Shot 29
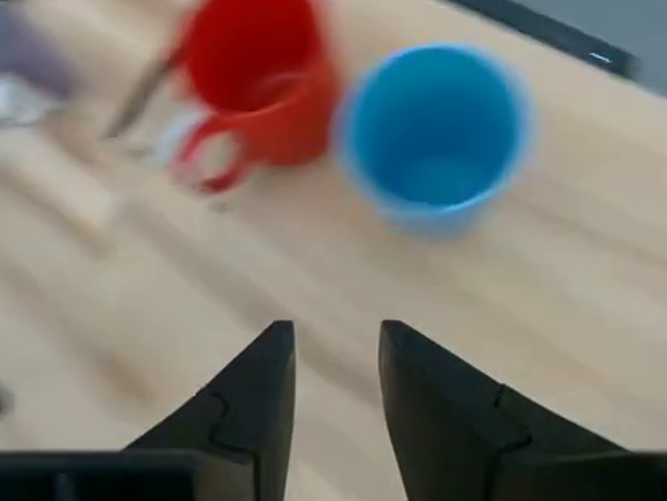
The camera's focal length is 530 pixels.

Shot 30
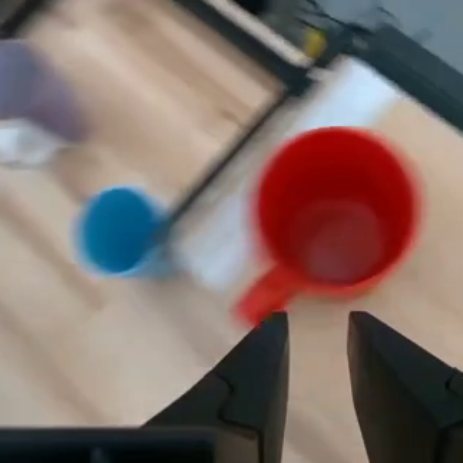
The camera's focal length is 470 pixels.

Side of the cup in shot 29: right.
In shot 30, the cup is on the left.
